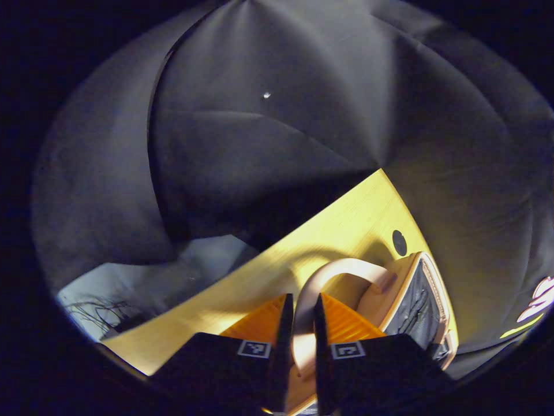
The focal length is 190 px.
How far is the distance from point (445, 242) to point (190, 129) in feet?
1.94

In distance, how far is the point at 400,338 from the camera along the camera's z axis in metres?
0.05

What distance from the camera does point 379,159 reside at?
0.36 m

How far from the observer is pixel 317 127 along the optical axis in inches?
12.57

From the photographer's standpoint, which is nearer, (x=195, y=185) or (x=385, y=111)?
(x=385, y=111)

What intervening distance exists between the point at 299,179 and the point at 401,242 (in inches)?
11.07

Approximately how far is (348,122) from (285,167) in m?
0.18

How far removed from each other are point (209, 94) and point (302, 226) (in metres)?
0.25

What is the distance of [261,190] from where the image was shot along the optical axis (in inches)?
17.82

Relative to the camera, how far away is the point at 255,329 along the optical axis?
80mm

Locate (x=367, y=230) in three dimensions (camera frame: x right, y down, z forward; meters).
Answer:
(0.130, 0.037, 0.248)

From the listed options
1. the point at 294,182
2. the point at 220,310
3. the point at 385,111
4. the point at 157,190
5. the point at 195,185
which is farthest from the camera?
the point at 294,182

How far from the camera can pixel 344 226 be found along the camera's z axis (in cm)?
22.7

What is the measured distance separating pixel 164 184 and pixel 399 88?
1.549 ft

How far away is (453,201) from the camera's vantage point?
0.24m

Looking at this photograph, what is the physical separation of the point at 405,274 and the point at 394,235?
16.4cm

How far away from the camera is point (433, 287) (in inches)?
7.26

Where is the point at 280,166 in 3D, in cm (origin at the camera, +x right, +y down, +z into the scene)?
(0.6, -10.5, 40.7)

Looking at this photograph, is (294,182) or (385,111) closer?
(385,111)

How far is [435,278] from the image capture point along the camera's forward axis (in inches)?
7.25

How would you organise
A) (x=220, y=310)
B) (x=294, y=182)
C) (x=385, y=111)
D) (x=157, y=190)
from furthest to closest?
1. (x=294, y=182)
2. (x=157, y=190)
3. (x=385, y=111)
4. (x=220, y=310)

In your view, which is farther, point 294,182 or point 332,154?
point 294,182

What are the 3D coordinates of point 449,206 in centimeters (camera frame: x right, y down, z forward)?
(34.3, -0.6, 25.6)
